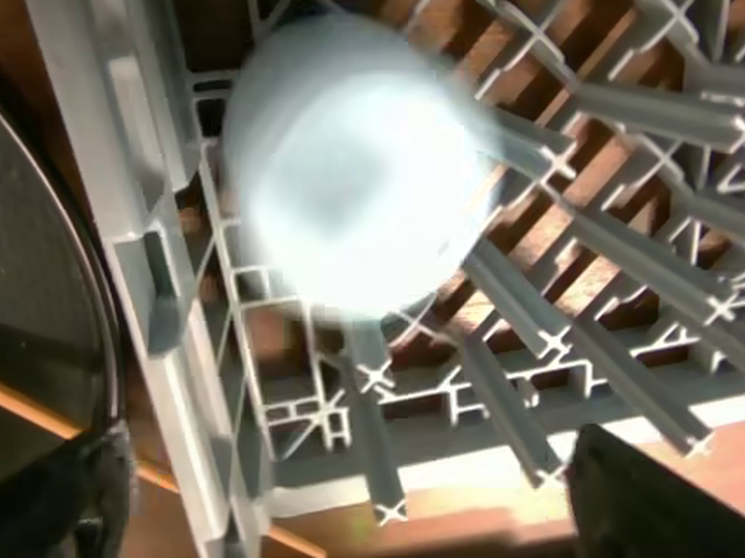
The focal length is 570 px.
fingertip-to-light-blue cup seen at (353, 166) lateral offset (meters; count left as positive)	-0.001
depth reading for the light-blue cup seen at (353, 166) (meters)	0.118
